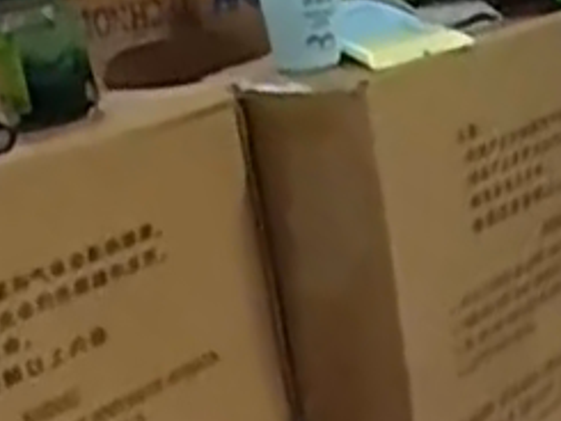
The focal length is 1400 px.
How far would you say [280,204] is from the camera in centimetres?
67.7

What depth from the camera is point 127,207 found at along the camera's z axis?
609mm

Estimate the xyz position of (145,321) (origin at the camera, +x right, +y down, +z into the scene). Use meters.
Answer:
(-0.060, 0.049, 0.622)

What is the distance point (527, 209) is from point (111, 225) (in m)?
0.237

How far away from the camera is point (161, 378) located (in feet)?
2.070

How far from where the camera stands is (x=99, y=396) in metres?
0.604

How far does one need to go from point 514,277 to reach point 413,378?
9.2 centimetres

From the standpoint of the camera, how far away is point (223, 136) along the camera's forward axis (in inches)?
25.70

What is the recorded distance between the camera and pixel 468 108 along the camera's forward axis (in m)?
0.684

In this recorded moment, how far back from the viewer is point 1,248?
0.560 meters

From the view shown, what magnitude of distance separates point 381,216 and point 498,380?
13.5cm

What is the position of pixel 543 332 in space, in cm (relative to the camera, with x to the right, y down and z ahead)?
(14.1, 6.6, 74.4)

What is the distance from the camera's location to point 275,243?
0.679 meters

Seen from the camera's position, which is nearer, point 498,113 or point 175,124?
point 175,124

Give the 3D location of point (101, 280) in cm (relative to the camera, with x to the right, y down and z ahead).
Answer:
(-7.6, 3.0, 60.3)

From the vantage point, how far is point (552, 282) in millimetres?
751

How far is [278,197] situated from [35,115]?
12.7cm

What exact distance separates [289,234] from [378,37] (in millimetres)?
108

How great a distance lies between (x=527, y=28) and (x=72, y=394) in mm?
307
